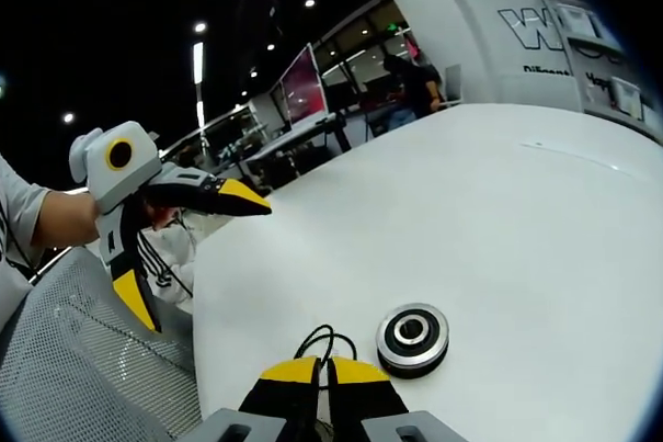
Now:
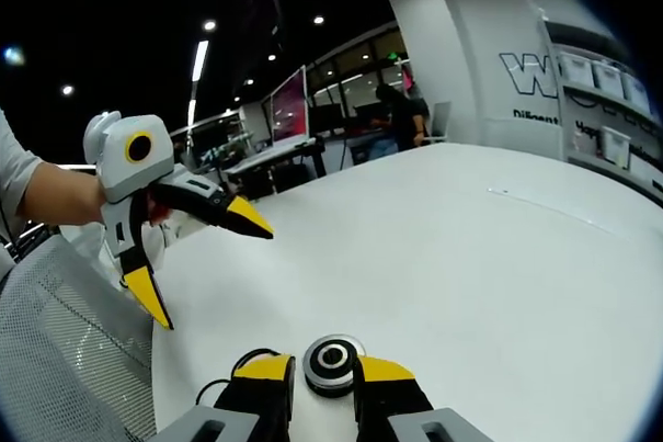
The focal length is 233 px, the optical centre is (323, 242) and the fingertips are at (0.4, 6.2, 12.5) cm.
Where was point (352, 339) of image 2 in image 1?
[430, 308]
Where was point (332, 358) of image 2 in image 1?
[411, 331]
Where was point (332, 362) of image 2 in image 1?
[412, 336]
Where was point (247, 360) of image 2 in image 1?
[305, 347]
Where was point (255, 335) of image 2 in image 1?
[307, 320]
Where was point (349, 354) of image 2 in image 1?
[429, 325]
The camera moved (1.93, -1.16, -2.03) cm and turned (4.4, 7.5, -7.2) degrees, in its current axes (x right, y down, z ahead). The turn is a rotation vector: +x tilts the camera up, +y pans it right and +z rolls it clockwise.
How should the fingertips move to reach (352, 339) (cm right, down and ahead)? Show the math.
Match in image 1: (430, 308)
Lens distortion: too large to triangulate
Depth ≈ 14.7 cm
Right of the camera ≈ 2.0 cm
Down from the camera ≈ 6.5 cm
From the fingertips = (right, down, depth) - fingertips = (2.0, 6.5, 14.7) - (0.4, 6.2, 12.5) = (1.6, 0.3, 2.2) cm
Between the fingers? no
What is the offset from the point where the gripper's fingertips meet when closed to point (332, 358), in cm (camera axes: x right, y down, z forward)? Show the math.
Match in image 1: (411, 331)
Lens distortion: too large to triangulate
Depth ≈ 13.7 cm
Right of the camera ≈ 0.6 cm
Down from the camera ≈ 7.4 cm
From the fingertips = (right, down, depth) - fingertips = (0.6, 7.4, 13.7) - (0.4, 6.2, 12.5) = (0.2, 1.2, 1.2) cm
Between the fingers? maybe
